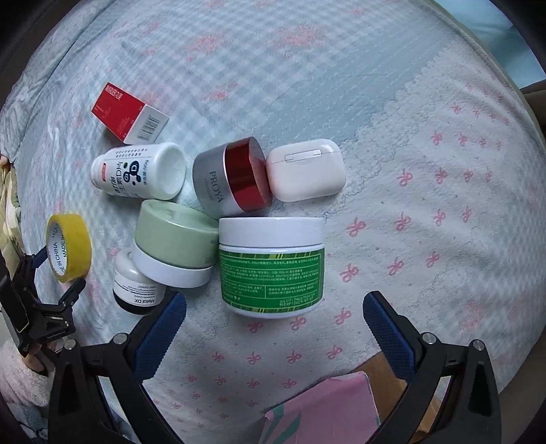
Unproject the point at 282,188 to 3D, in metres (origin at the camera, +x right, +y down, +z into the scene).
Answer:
(0.006, -0.031, 0.143)

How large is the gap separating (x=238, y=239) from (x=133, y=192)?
0.357 feet

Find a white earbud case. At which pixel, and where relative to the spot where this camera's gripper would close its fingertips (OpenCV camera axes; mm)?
[305,174], offset (21, -77, 9)

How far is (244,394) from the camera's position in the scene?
0.18 meters

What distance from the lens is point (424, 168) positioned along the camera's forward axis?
0.14m

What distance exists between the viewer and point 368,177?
0.482 ft

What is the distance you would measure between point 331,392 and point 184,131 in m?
0.27

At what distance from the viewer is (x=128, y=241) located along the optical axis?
182 millimetres

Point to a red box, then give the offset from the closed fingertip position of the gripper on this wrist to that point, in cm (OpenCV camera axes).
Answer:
(127, 118), offset (-13.7, -14.4, 1.1)

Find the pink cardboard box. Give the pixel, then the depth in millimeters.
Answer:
(324, 409), 129 millimeters

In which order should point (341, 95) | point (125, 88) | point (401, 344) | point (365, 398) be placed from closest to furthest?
point (401, 344), point (365, 398), point (341, 95), point (125, 88)

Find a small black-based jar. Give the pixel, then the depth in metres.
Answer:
(136, 288), 0.140 metres

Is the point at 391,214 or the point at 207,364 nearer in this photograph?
the point at 391,214

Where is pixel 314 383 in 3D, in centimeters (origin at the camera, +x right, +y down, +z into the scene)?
(4.1, 14.6, 16.5)

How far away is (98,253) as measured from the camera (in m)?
0.19

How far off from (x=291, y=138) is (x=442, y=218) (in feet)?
0.48

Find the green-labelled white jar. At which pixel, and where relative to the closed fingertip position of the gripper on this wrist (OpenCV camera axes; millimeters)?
(271, 266), offset (-2, -19, -19)

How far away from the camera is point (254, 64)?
15.1 centimetres

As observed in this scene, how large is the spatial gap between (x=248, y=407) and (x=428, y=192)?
285mm

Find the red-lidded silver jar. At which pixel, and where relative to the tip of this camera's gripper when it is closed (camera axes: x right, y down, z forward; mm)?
(230,177), offset (-27, -70, -6)

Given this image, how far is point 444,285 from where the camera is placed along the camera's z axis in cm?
14.0

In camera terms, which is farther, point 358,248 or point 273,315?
point 358,248

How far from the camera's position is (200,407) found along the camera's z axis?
18.7 centimetres
